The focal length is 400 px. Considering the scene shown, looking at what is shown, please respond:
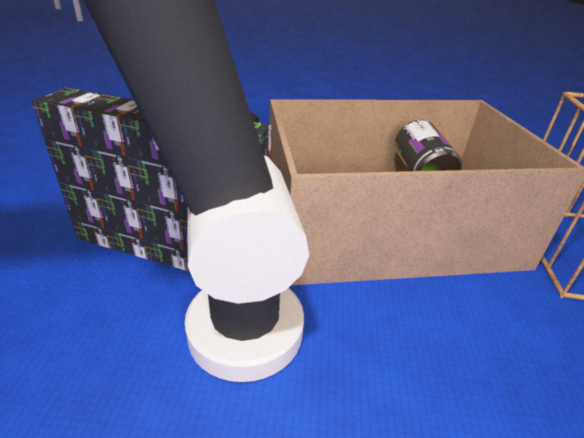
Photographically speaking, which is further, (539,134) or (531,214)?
(539,134)

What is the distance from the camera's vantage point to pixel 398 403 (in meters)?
0.419

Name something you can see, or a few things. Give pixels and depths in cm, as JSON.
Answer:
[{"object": "can", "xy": [425, 148], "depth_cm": 61.5}]

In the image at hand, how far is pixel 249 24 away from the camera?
6.859 feet

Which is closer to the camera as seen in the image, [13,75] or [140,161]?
[140,161]

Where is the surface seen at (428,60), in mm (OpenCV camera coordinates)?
(558, -648, 1640)

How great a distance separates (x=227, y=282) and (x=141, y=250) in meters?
0.271

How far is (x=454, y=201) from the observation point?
1.657ft

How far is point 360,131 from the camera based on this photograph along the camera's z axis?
0.709 metres

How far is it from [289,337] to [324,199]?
163mm

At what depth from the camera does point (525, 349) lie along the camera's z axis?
48.3cm

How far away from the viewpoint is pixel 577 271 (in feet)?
1.737

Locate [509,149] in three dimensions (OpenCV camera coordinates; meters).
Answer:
(0.347, -0.111, 0.637)

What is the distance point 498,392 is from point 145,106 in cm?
44.9

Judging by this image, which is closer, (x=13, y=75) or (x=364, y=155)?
(x=364, y=155)

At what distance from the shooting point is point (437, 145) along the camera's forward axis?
610 millimetres

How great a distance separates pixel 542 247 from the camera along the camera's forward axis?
57.7cm

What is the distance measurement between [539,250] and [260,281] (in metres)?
0.444
